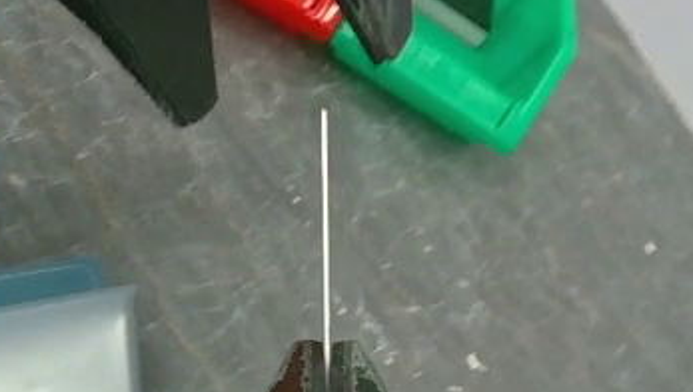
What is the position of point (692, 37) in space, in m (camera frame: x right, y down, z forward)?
(0.274, -0.125, 0.696)

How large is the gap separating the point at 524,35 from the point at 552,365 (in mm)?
207

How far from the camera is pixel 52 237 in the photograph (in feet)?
1.111

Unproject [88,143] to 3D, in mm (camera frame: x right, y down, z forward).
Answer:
(-112, -22, 375)

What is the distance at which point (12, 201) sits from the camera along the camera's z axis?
1.113 ft

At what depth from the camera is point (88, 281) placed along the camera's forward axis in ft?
1.049

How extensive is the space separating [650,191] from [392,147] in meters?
0.226

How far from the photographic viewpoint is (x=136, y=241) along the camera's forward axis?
0.359 meters

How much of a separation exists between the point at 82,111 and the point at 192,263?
3.34 inches

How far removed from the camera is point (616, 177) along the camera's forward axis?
0.592 m

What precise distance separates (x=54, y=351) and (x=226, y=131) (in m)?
0.169

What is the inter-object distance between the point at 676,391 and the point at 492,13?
272mm

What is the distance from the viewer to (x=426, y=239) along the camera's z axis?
0.455 m

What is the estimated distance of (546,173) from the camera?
55.1 cm

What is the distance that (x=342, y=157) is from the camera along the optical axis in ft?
1.497

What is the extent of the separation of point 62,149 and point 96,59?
5.8cm

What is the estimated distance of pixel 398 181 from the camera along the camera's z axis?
0.469 meters

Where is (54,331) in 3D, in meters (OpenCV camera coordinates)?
(-0.095, 0.044, 0.276)
